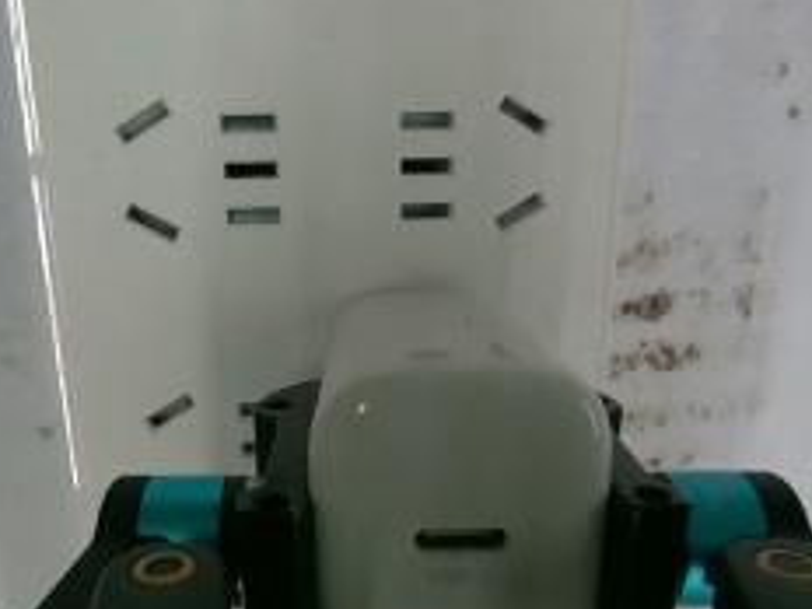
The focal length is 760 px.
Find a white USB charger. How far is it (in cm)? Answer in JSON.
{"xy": [463, 572], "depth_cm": 7.7}
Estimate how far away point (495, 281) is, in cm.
11.7
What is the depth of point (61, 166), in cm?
10.5
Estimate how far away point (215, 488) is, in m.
0.09
